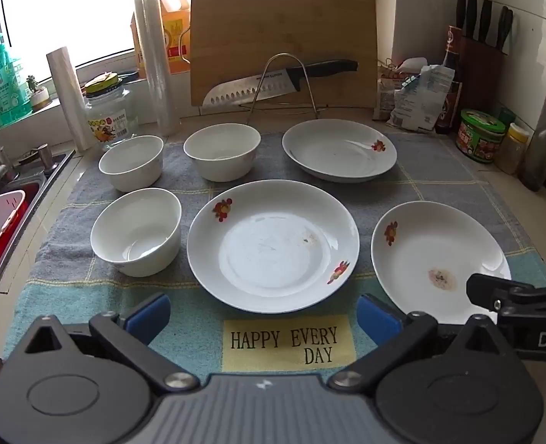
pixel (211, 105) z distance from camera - 49.6 cm.
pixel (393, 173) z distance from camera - 42.1 cm.
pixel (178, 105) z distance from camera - 57.1 cm.
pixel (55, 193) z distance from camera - 42.1 cm.
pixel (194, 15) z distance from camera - 42.4 cm.
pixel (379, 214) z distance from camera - 35.7 cm.
